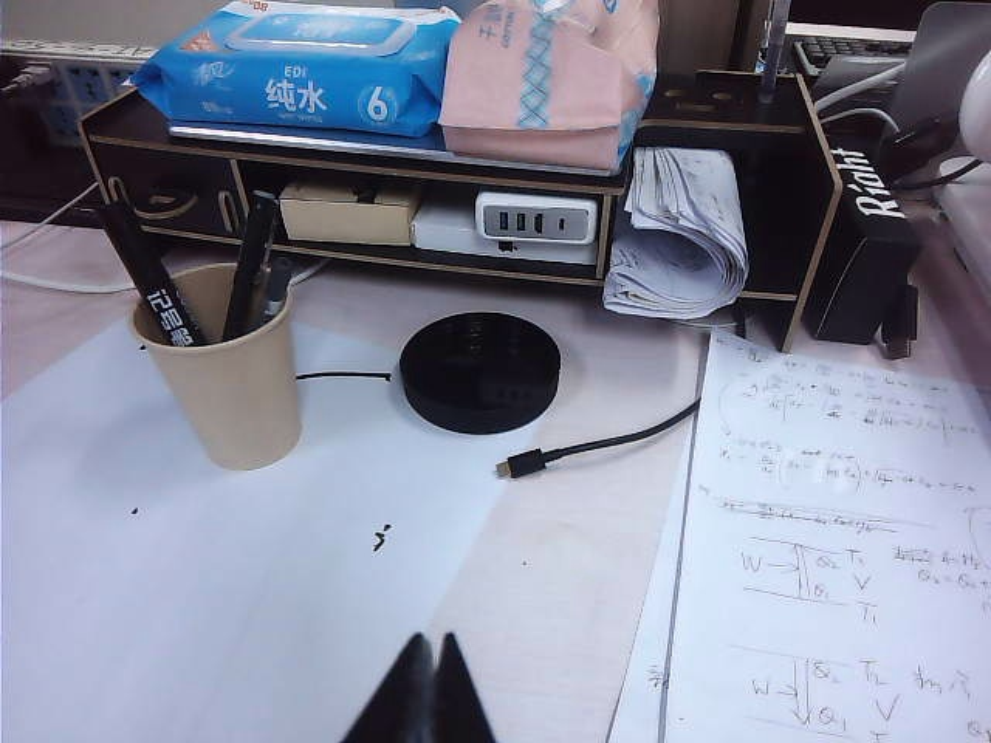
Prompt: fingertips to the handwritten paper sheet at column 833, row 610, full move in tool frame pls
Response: 0.156 metres to the right; 0.182 metres down; 0.159 metres forward

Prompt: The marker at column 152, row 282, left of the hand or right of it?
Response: Left

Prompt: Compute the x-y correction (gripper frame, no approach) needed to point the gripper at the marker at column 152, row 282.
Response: 0.167 metres to the left; 0.062 metres down

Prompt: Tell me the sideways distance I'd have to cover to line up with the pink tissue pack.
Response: 0.027 metres to the right

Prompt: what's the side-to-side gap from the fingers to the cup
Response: 0.129 metres to the left

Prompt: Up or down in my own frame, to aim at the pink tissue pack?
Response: Up

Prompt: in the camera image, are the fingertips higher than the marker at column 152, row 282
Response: No

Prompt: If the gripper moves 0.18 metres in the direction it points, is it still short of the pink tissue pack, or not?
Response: Yes

